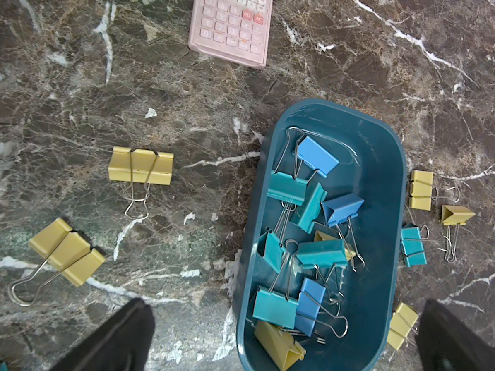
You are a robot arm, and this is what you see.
<question>What would it take, sideways and vertically, for the arm to point at the yellow clip near x=285, y=350?</question>
<answer>Right: 0.1 inches, then down: 6.8 inches.</answer>
<question>how far from the teal clip near x=304, y=216 are the gripper tips right now</question>
<answer>Around 8.4 inches.</answer>
<question>If the end effector travels 6 inches straight along where it's pointed, does it stop short of the yellow clip near x=285, y=350? (yes/no)</question>
<answer>No.</answer>
